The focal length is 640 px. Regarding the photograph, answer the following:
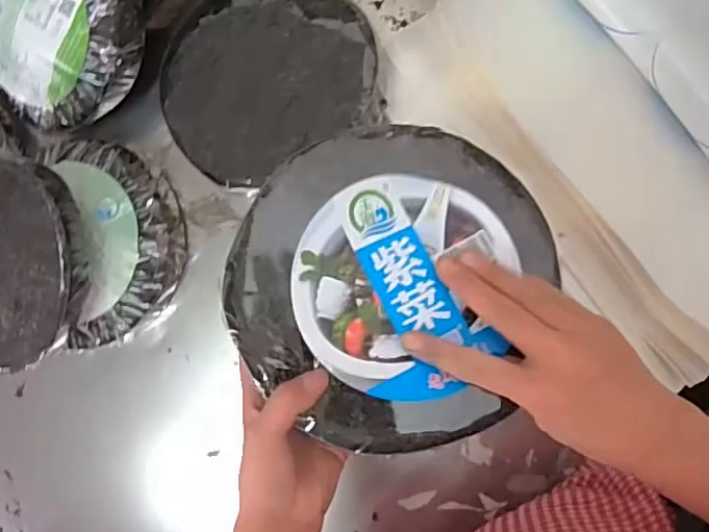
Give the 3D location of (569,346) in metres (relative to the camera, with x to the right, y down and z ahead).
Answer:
(0.118, 0.043, 0.337)

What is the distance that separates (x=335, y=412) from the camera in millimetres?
374

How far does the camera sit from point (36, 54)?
1.752 ft

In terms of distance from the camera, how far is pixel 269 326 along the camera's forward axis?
0.379 meters

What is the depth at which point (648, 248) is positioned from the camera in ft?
1.711

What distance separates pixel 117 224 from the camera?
0.564 metres

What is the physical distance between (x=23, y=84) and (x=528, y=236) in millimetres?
499

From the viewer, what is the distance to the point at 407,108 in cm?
59.4

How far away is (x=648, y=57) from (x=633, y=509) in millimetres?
404

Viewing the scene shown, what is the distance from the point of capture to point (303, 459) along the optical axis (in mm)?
379

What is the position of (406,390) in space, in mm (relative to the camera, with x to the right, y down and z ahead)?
(29, 68, 349)

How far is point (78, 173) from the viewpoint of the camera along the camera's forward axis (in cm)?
56.6

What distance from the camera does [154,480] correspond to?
0.618 meters

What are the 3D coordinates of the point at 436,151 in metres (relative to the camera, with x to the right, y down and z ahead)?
(0.051, -0.073, 0.401)
